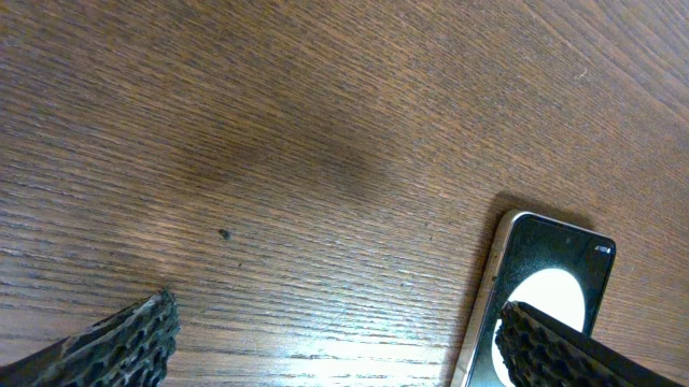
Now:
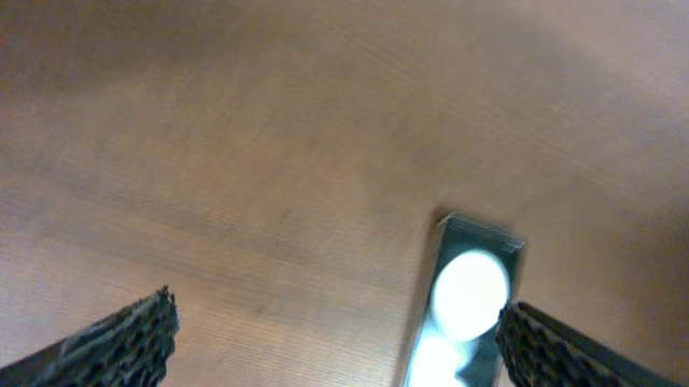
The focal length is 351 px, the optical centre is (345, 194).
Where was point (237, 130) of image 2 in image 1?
[85, 31]
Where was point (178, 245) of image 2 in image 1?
out of view
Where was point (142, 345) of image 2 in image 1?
on the gripper
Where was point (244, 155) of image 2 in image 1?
[112, 94]
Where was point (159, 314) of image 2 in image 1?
on the gripper
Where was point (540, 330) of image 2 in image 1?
on the gripper
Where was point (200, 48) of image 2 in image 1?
out of view
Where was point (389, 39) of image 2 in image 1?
out of view
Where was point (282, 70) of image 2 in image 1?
out of view
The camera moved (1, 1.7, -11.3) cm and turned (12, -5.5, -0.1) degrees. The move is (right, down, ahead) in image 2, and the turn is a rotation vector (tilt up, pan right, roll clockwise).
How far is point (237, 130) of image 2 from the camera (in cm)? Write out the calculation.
Same point in image 1: (85, 31)
Lens distortion: small
Without the rotation = (85, 31) rotated by (-12, 5.5, 0.1) degrees = (149, 120)
Parallax in x = 149 − 237 = -88 px
Pixels from centre = 149 − 345 = -196 px
Depth = (focal length × move right − pixels from centre × move ahead) ÷ parallax = (351 × 1 − (-196) × (-11.3)) ÷ (-88) = (351 − 2214.8) ÷ (-88) = -1863.8 ÷ (-88) = 21.2 cm
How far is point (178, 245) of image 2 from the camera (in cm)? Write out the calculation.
Same point in image 1: out of view, so can't triangulate
Depth by eye ≈ 19.5 cm
